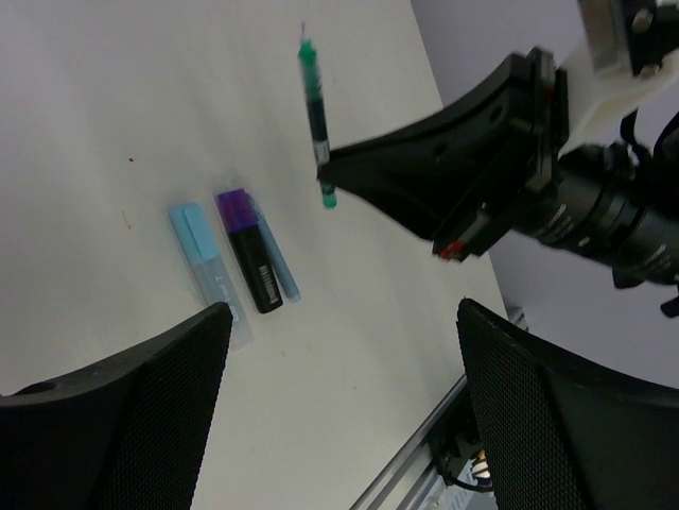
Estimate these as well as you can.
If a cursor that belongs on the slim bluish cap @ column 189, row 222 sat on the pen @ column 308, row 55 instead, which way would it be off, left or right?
right
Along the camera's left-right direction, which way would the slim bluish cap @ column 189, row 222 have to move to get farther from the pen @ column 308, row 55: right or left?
left
